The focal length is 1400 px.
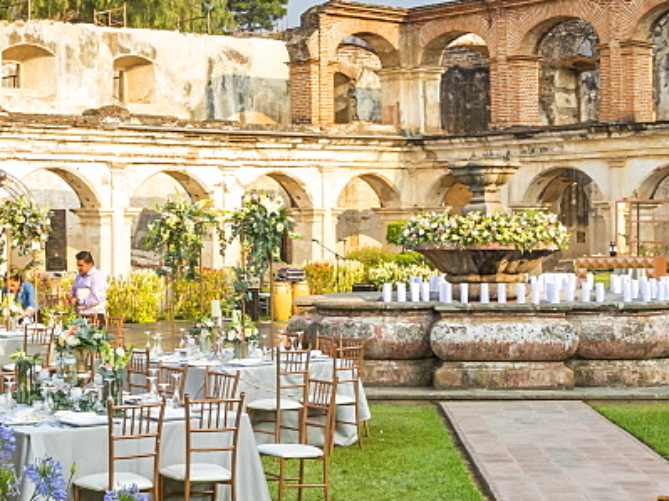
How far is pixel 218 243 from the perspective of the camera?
32.0 m

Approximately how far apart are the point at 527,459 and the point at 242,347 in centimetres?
275

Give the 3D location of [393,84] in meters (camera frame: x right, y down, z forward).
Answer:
(1.53, -4.36, 36.92)

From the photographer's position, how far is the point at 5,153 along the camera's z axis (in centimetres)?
2835

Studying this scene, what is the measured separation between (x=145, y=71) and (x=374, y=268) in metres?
11.7

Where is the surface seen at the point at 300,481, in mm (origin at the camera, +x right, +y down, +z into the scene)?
(-227, 1550, 9425)

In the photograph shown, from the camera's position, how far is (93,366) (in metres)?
9.68

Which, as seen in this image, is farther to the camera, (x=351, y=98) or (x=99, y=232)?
(x=351, y=98)

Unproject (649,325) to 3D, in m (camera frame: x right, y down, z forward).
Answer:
(3.46, 0.83, 15.70)

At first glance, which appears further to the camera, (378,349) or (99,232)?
(99,232)

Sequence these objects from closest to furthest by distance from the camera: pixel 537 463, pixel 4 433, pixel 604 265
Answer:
pixel 4 433 < pixel 537 463 < pixel 604 265

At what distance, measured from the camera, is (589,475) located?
10408 millimetres

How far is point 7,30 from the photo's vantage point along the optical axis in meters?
32.2

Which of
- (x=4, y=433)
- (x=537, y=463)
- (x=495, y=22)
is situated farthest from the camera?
(x=495, y=22)

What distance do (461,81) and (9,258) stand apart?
16.1 meters

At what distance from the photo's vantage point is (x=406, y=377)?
15.6 meters

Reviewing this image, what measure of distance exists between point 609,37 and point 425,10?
541cm

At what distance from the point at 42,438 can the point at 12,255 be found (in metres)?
23.9

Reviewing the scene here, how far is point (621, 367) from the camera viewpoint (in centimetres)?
1559

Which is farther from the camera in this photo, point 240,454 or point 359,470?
point 359,470

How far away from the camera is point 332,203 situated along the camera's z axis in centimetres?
3367

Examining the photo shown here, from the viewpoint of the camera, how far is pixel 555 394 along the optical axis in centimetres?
1493

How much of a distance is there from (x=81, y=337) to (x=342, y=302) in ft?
23.8
